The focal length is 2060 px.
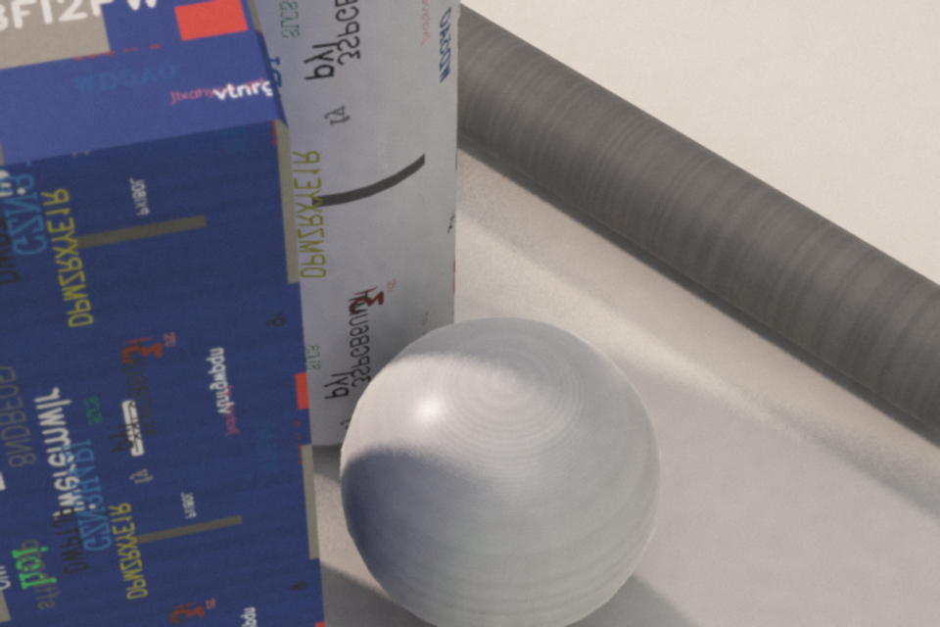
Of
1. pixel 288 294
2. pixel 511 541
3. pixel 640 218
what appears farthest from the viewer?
pixel 640 218

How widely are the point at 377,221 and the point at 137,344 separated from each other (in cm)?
13.1

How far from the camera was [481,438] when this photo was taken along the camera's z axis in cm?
33.6

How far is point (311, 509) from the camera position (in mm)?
255

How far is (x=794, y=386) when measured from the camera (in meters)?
0.412

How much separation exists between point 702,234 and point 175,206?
0.217 m

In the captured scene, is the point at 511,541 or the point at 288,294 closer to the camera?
the point at 288,294

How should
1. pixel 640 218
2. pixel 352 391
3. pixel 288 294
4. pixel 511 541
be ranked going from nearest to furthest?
pixel 288 294, pixel 511 541, pixel 352 391, pixel 640 218

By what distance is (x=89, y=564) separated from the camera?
252mm

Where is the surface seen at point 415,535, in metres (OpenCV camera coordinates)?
(-0.009, 0.037, 0.340)

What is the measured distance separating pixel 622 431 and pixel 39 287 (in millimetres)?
153

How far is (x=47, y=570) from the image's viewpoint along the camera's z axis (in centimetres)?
25.1

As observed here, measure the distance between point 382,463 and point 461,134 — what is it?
4.65 inches

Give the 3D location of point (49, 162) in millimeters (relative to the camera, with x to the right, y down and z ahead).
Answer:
(-40, -15, 198)

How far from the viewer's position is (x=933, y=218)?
1.448 ft

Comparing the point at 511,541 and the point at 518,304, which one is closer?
the point at 511,541

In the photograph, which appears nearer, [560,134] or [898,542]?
[898,542]

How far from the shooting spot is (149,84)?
0.205 m

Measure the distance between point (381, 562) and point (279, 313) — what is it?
13.2 centimetres

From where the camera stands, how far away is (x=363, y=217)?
0.347 meters

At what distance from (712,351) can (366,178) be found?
10.6 centimetres

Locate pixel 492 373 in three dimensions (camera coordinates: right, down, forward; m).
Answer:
(0.004, 0.010, 0.342)

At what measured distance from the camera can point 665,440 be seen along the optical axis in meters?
0.404
